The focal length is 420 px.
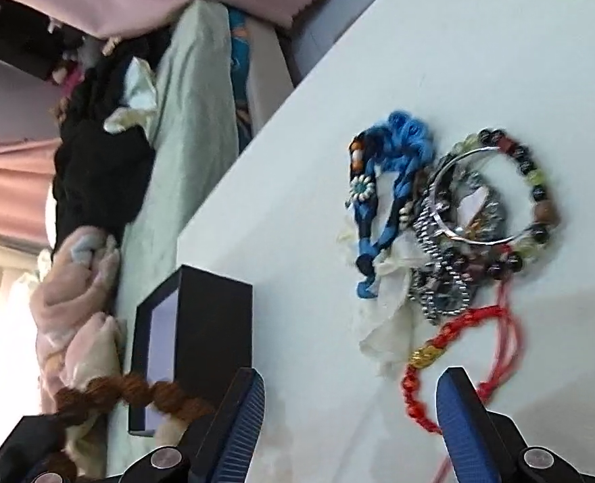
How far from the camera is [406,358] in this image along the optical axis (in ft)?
0.587

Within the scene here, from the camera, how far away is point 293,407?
0.761ft

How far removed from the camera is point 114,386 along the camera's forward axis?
6.90 inches

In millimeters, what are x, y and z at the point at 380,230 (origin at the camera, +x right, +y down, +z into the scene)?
(44, -6, 217)

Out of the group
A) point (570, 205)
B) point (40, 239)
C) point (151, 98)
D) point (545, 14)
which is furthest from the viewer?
point (40, 239)

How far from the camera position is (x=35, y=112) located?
2072 mm

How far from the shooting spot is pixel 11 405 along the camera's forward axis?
5.579 feet

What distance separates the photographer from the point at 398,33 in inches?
10.10

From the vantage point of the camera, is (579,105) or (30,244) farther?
(30,244)

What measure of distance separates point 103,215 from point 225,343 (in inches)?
24.48

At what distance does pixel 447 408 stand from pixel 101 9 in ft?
5.177

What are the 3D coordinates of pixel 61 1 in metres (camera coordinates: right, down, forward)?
(-0.856, -0.855, 1.119)

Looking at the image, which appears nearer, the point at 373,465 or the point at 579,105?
the point at 579,105

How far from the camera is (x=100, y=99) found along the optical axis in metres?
1.168

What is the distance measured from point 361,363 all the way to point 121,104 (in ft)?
3.833

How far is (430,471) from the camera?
146 mm

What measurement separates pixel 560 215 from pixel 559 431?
80 mm
